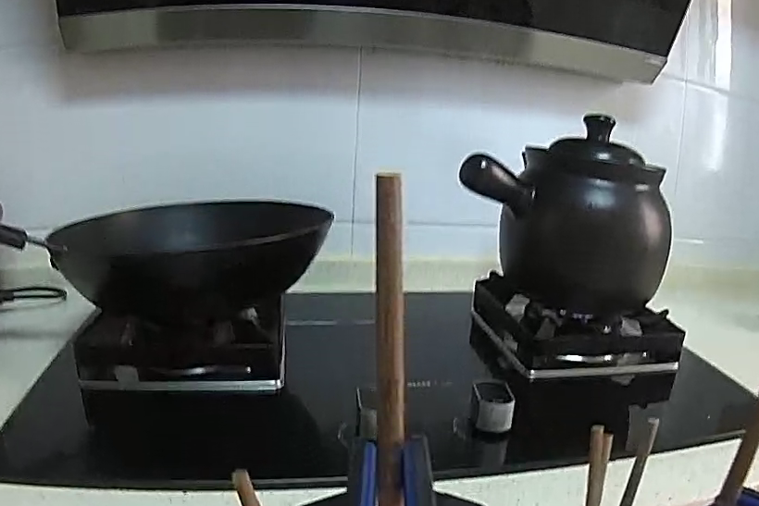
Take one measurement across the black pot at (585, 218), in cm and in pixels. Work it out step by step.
Real size ~ 20.5 cm
Edges: (551, 144), (611, 317)
Apparent size = sqrt((611 - 551)**2 + (317 - 144)**2) = 183 px
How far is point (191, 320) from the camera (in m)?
0.53
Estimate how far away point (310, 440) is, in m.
0.47
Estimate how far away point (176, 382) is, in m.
0.53
